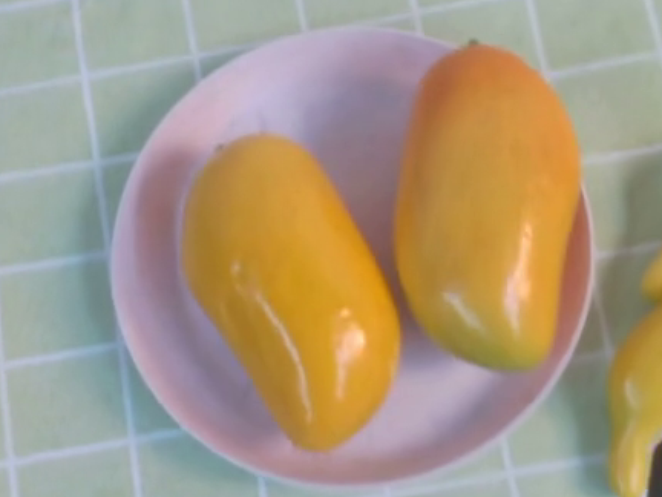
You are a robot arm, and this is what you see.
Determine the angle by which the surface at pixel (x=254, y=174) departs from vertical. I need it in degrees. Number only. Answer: 80
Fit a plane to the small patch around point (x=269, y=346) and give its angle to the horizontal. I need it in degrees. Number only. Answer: 40
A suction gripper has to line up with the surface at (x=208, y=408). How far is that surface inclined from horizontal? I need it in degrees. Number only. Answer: 47
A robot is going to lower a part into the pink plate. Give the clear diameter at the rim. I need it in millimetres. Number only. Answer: 177
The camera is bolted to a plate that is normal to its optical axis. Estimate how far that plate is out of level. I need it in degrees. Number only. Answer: 18
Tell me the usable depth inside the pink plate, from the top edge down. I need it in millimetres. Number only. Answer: 18
